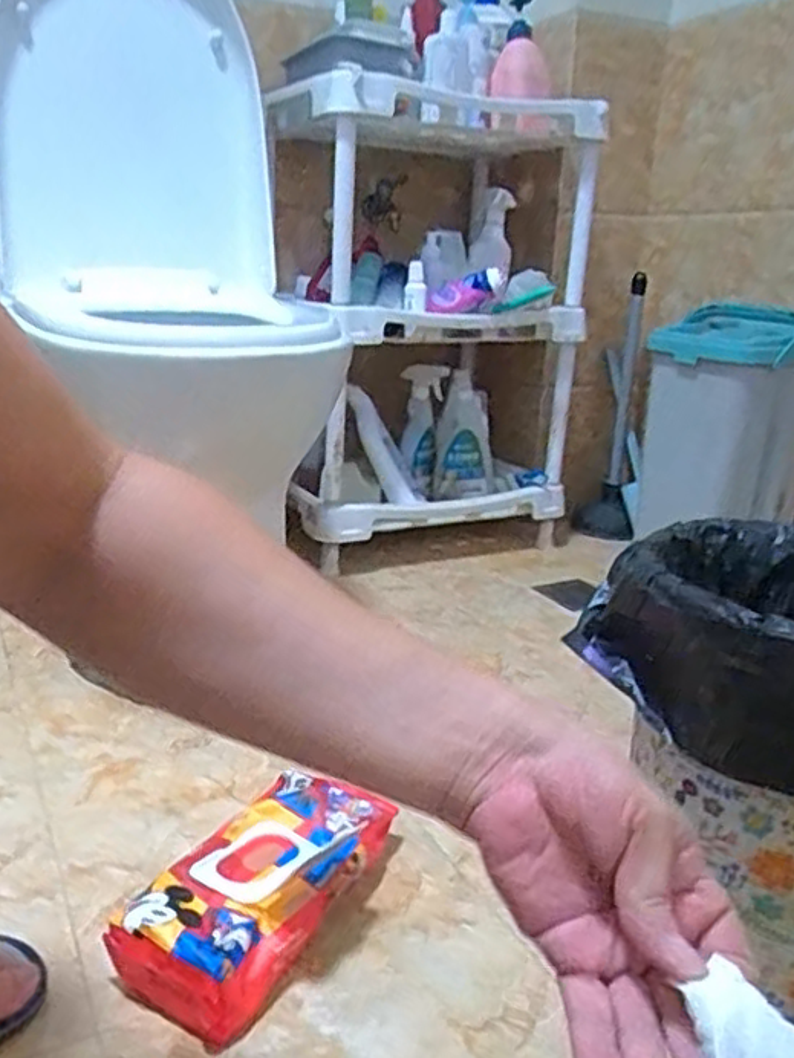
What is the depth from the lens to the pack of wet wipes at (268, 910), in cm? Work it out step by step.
Edge pixels: (326, 777), (154, 1010)
Physical size across the line of sight ≈ 21.8 cm
Apparent size = √((326 − 154)² + (1010 − 777)²) = 290 px
Focal length ≈ 860 px
Depth = focal length × physical size / apparent size = 860 × 21.8 / 290 = 64.6 cm
